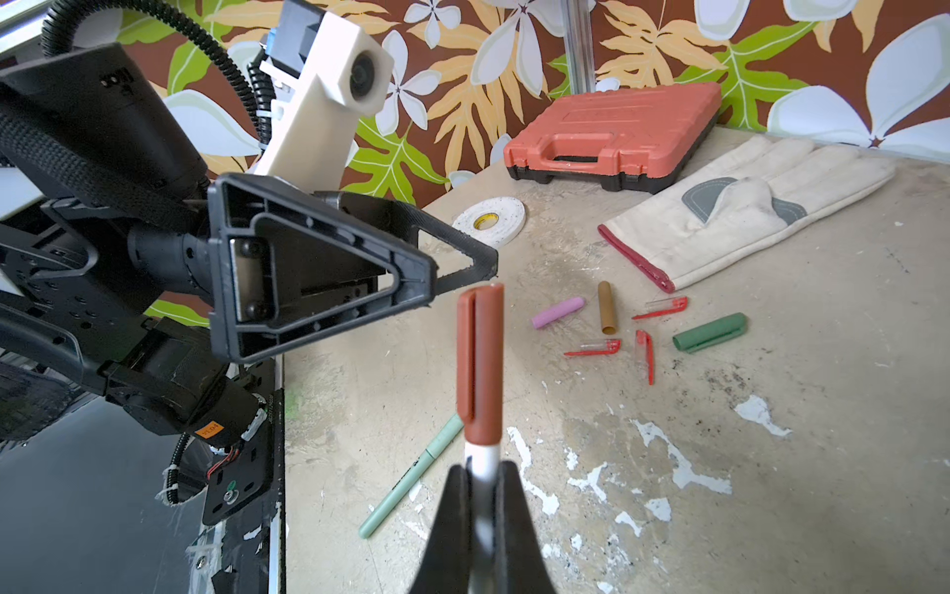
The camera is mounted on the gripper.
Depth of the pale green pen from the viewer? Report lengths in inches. I'd estimate 11.8 in.
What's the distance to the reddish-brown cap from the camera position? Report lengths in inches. The camera is 3.6 in from the reddish-brown cap.
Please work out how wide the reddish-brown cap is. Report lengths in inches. About 0.5 in across.
